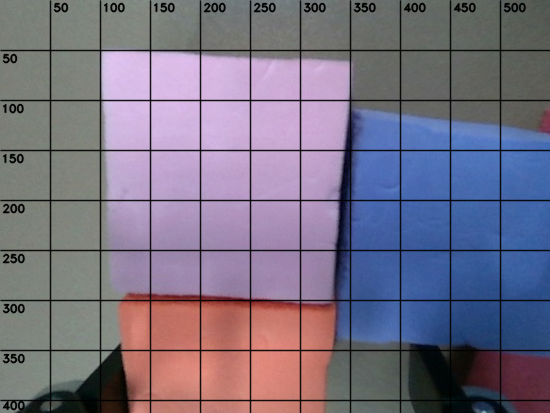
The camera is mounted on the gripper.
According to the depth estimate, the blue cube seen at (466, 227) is 10.5 centimetres from the camera.
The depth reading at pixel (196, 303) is 11.4 centimetres.
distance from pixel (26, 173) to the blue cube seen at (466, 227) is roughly 16.0 centimetres
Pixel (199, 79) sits 10.2 centimetres from the camera.
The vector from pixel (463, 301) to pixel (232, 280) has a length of 5.9 centimetres.
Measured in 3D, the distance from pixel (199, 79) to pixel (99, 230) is 10.0 centimetres.
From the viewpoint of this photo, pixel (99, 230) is 17.9 centimetres away.
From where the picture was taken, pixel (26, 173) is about 17.5 centimetres away.
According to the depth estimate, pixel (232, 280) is 11.4 centimetres from the camera.
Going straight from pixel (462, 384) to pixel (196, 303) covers 13.2 centimetres.
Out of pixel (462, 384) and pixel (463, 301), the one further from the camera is pixel (462, 384).
